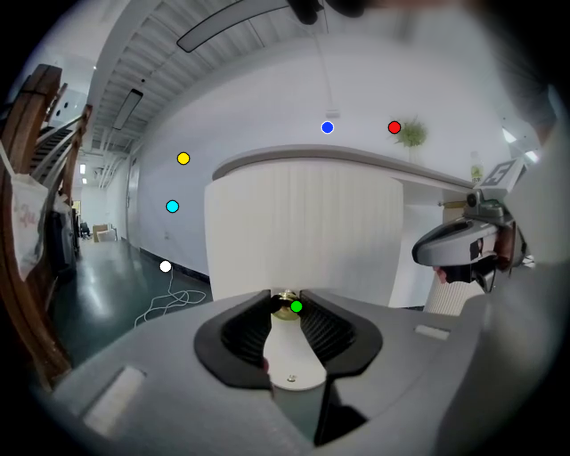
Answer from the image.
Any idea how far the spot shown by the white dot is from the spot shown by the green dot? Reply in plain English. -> roughly 194.7 centimetres
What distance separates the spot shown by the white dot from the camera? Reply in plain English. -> Approximately 129.8 centimetres.
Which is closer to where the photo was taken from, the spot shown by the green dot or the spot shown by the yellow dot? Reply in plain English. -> It's the spot shown by the green dot.
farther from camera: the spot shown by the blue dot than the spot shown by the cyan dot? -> No
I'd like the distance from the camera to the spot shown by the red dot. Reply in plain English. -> 41.4 centimetres.
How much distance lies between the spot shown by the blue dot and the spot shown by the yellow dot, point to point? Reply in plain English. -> Straight line: 137.2 centimetres.
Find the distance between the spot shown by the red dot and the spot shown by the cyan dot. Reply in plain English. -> Straight line: 188.1 centimetres.
